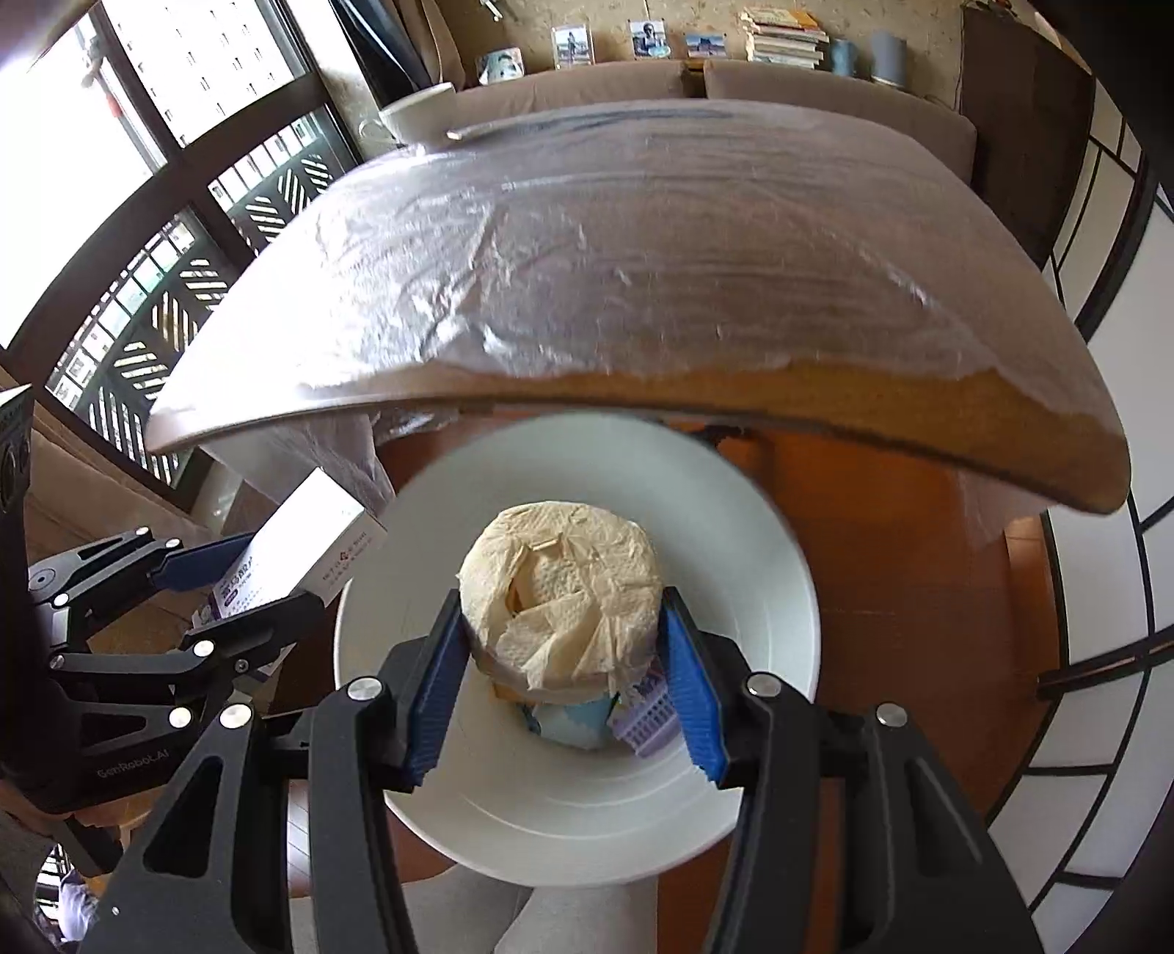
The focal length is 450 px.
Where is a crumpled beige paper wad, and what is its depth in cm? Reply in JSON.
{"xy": [562, 588], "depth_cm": 10.6}
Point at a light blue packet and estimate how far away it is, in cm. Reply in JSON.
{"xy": [573, 723], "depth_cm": 38.0}
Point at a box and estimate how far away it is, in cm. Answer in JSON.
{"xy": [294, 558], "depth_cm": 14.3}
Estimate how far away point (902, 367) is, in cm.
13.6
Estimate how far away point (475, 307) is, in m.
0.200
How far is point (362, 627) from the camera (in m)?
0.260
